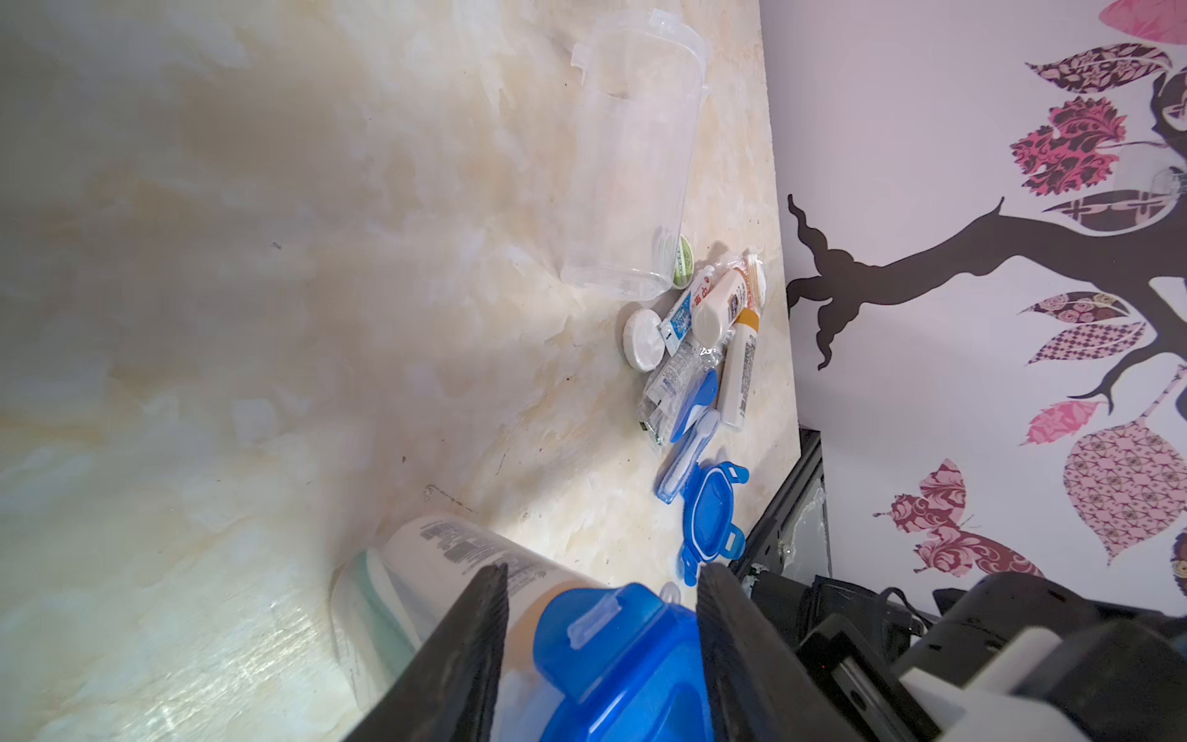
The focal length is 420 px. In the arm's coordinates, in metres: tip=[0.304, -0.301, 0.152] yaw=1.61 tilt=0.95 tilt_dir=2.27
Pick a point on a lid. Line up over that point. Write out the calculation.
Lid: at (616, 647)
Spot straight below the gripper: (373, 487)
Error right in the image ~ 0.004 m
Error up in the image ~ -0.013 m
Image right, in the arm's axes = (cos(yaw), sin(yaw)) = (cos(1.61), sin(1.61)) = (-0.039, 0.999)
Image up, in the arm's axes = (-sin(yaw), cos(yaw)) = (-0.999, -0.039)
Move = error right * image right + error up * image up = 0.004 * (-0.039, 0.999) + (-0.013) * (-0.999, -0.039) = (0.013, 0.005) m
New position = tip + move = (0.304, -0.301) + (0.013, 0.005) = (0.317, -0.296) m
Length of the move = sqrt(0.013**2 + 0.005**2) = 0.014 m
Lined up already (within 0.02 m)? 0.014 < 0.02, so yes
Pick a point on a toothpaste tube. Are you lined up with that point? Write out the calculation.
Toothpaste tube: at (674, 328)
Spot straight below the gripper: (373, 487)
Error right in the image ~ 0.228 m
Error up in the image ~ 0.086 m
Image right, in the arm's axes = (cos(yaw), sin(yaw)) = (cos(1.61), sin(1.61)) = (-0.039, 0.999)
Image up, in the arm's axes = (-sin(yaw), cos(yaw)) = (-0.999, -0.039)
Move = error right * image right + error up * image up = 0.228 * (-0.039, 0.999) + 0.086 * (-0.999, -0.039) = (-0.095, 0.224) m
New position = tip + move = (0.304, -0.301) + (-0.095, 0.224) = (0.209, -0.077) m
Length of the move = sqrt((-0.095)**2 + 0.224**2) = 0.243 m
Lined up (within 0.02 m)? 0.243 >= 0.02, so no
